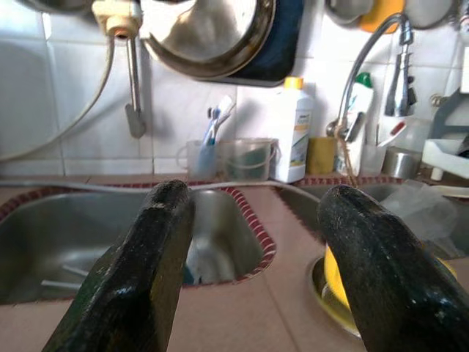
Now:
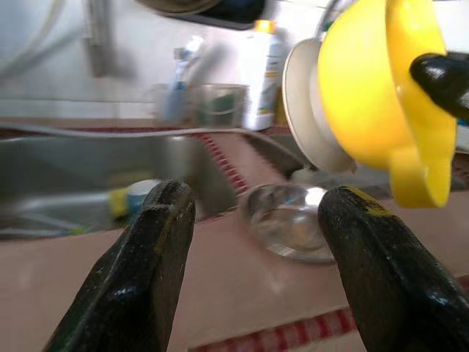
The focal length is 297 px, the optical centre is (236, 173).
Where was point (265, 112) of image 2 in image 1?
[297, 164]
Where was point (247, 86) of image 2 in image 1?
[277, 140]
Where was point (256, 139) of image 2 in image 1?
[287, 192]
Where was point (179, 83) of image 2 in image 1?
[211, 140]
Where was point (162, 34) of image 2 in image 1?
[196, 95]
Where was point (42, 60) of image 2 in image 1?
[90, 125]
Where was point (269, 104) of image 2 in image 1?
[300, 156]
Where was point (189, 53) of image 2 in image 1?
[219, 111]
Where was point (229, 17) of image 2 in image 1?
[258, 77]
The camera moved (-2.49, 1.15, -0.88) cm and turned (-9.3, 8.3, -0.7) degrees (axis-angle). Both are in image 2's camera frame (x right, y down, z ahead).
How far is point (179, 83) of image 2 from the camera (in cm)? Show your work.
Match in image 1: (211, 140)
Lens distortion: small
With the camera's turn undone = (211, 140) rotated by (9.3, -8.3, 0.7) degrees = (166, 88)
Disparity in x = 166 − 179 = -13 px
Pixels from centre = 166 − 236 = -70 px
Depth = (focal length × move right − pixels from centre × move ahead) ÷ disparity = (297 × (-2.49) − (-70) × (-0.88)) ÷ (-13) = (-739.53 − 61.6) ÷ (-13) = -801.13 ÷ (-13) = 61.6 cm
